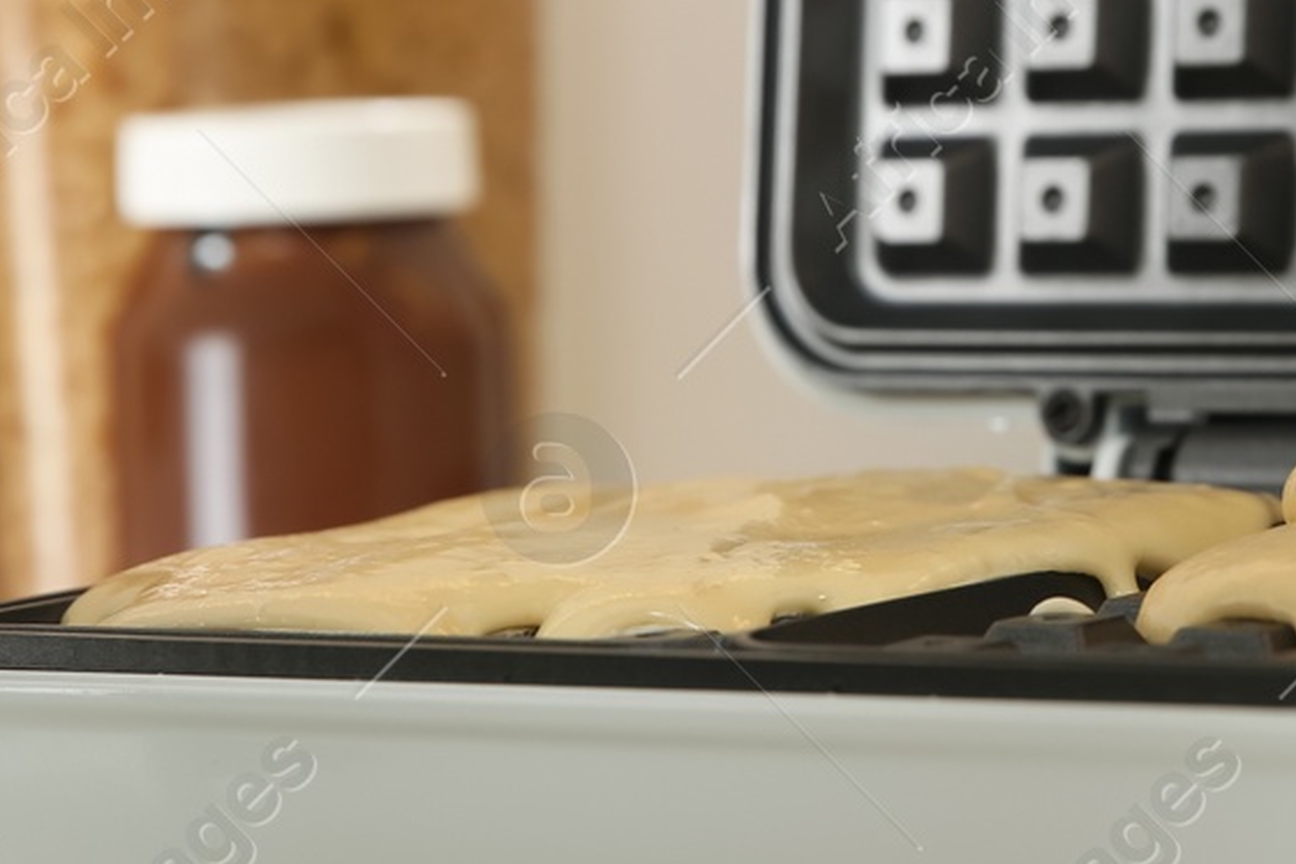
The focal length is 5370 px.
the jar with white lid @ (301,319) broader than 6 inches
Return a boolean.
False

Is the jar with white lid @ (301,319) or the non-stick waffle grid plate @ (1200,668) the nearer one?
The non-stick waffle grid plate

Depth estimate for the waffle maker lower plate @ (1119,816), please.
Roughly 590 millimeters

